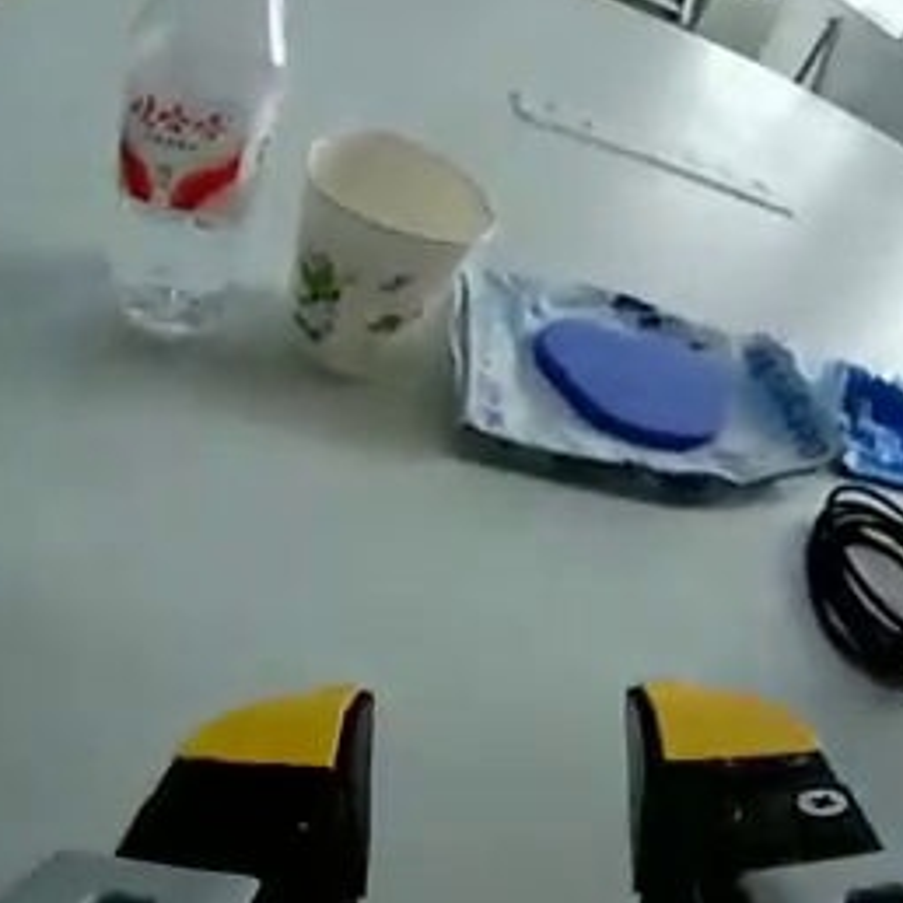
**Question:** Suppose the image is a map with north at the bottom. Is the blue tissue pack north of the paper cup?
**Answer:** yes

**Question:** Which direction, as seen by the camera, would carry the paper cup away from the blue disc rather than toward it: left or right?
**Answer:** left

**Question:** Raising the minimum range of a depth filter until one of the blue disc or the long flat strip is dropped, which goes first?
**Answer:** the blue disc

**Question:** To keep a napkin apart from the blue disc, which side of the photo, left or right, should it be placed on?
**Answer:** left

**Question:** Which of the long flat strip or the paper cup could the wrist camera touch with a shorter straight move?
**Answer:** the paper cup

**Question:** On the horizontal interval spanning the centers of the paper cup and the long flat strip, which end, left or right, is the long flat strip at?
**Answer:** right

